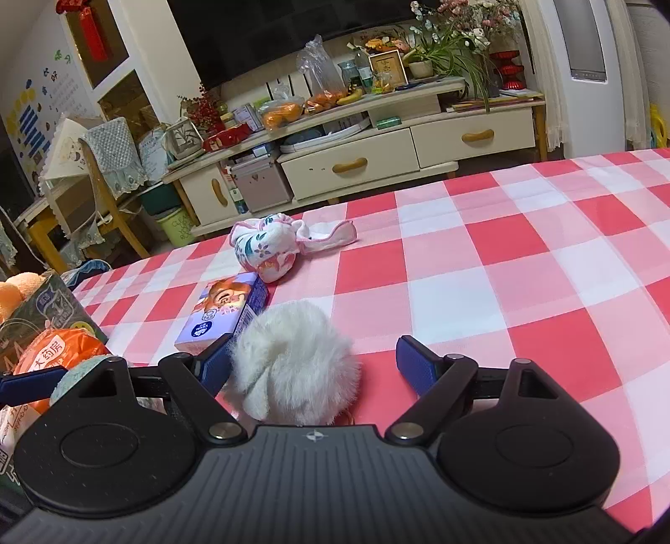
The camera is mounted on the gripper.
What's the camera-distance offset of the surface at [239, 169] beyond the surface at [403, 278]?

1024 mm

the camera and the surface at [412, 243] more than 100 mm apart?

yes

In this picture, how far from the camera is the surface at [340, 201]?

1322 mm

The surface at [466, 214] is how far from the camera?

238 mm

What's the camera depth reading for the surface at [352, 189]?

1216 mm

